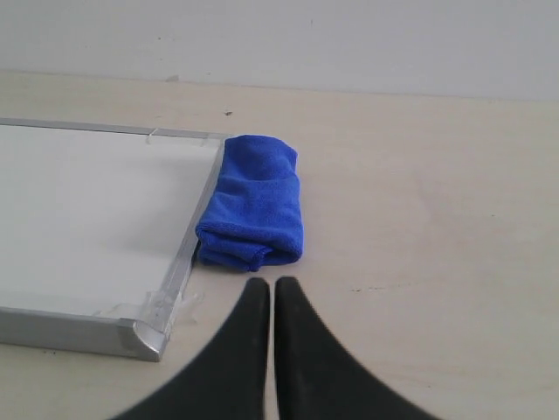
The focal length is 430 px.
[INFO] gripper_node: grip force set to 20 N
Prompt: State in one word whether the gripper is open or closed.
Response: Closed

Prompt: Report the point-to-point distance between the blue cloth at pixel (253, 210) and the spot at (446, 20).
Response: 0.401 meters

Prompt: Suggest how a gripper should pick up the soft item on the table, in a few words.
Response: Pinch a fold and lift gently.

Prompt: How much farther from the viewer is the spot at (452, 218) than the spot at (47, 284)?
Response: 0.079 meters

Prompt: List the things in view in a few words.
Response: Folded blue cloth, framed white board, table, wall, dark gripper.

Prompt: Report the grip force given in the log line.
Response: 20 N

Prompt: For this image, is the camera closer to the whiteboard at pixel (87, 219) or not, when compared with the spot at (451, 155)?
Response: Yes

